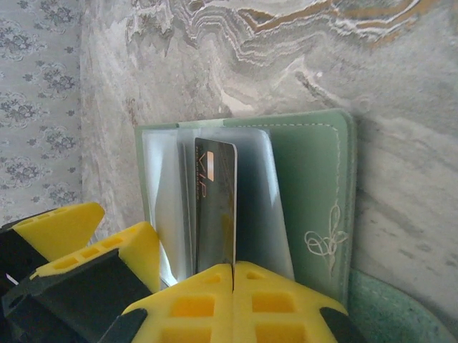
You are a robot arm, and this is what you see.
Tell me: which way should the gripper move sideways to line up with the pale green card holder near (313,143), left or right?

right

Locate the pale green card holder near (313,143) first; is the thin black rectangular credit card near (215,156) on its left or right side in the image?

left

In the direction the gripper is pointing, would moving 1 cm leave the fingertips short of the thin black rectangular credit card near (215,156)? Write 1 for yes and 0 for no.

1

